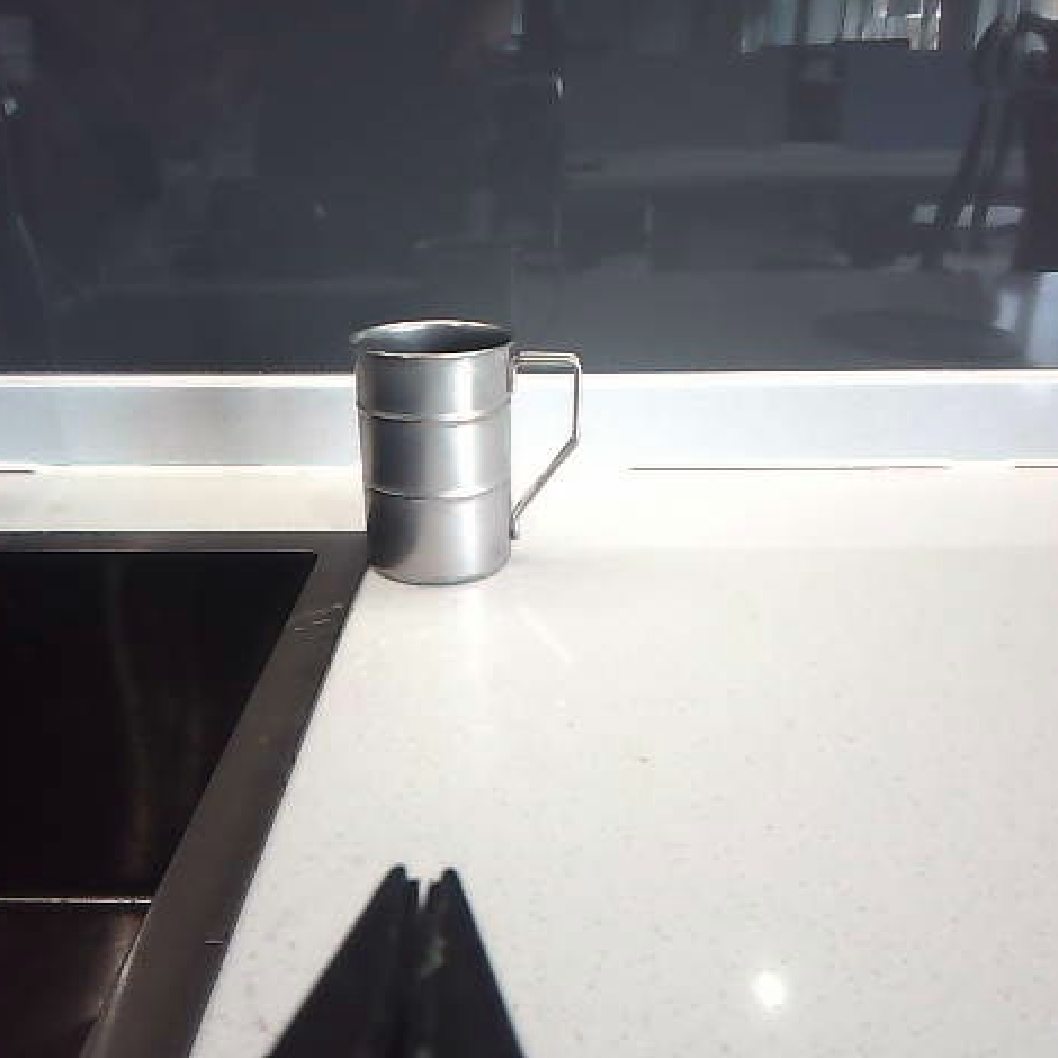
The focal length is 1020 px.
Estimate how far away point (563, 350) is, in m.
0.612
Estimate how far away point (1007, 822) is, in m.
0.306
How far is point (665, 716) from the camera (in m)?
0.360
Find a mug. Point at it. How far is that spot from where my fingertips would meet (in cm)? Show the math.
Where the fingertips would meet: at (428, 913), depth ≈ 9.6 cm
Mug: at (433, 451), depth ≈ 43.7 cm
Ahead = object depth - fingertip depth = 43.7 - 9.6 = 34.1 cm
Right of the fingertips ≈ -3.0 cm
Down from the fingertips ≈ -6.4 cm
Distance = sqrt(ahead^2 + right^2 + down^2) = sqrt(34.1^2 + (-3.0)^2 + (-6.4)^2) = 34.8 cm
